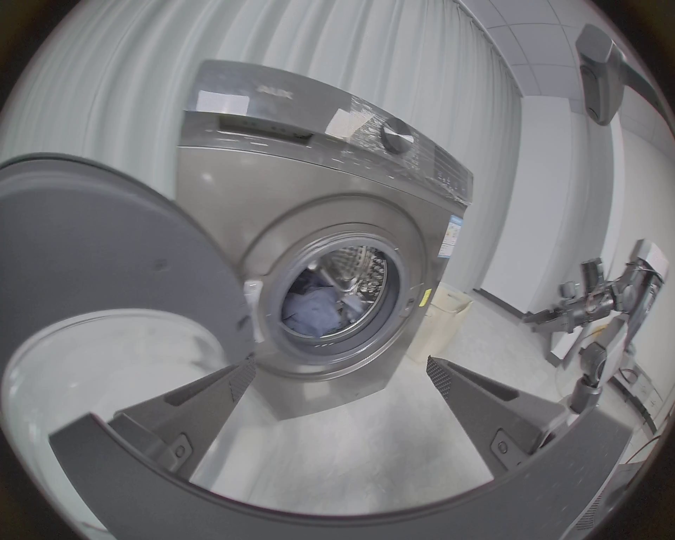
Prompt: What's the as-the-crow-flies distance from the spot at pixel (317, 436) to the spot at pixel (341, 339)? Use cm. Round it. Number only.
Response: 36

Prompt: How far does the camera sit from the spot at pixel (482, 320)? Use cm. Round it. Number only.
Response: 142

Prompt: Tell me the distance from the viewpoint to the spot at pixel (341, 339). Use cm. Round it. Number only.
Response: 48

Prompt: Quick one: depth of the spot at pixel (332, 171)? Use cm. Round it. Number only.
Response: 24

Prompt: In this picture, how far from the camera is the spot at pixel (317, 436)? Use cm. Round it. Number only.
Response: 46

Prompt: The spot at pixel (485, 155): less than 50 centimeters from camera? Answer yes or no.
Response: No

